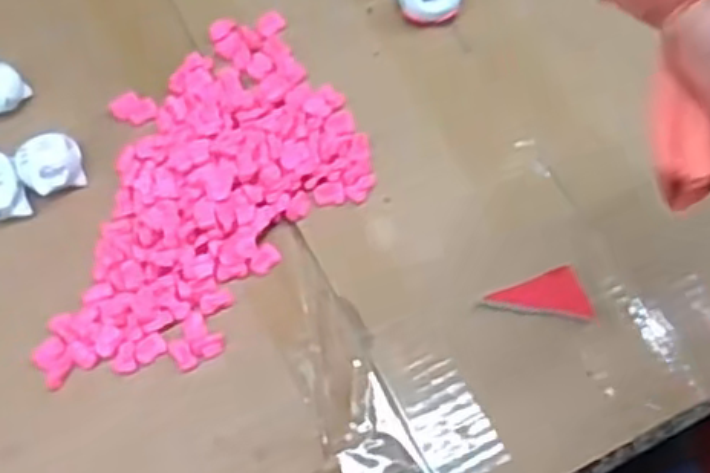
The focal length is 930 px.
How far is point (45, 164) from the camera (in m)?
0.35
